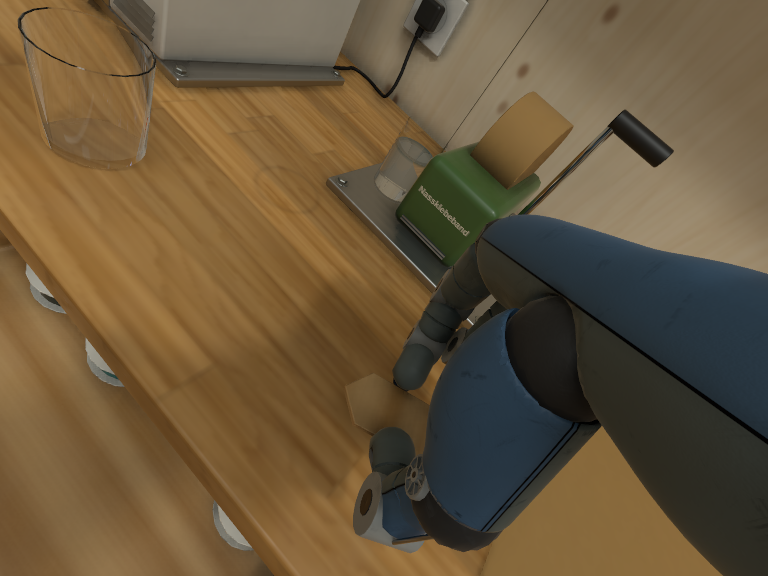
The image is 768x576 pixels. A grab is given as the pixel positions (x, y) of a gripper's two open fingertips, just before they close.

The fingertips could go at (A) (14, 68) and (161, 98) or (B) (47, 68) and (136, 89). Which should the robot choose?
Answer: A

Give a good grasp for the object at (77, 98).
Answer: [[14, 62], [160, 95]]

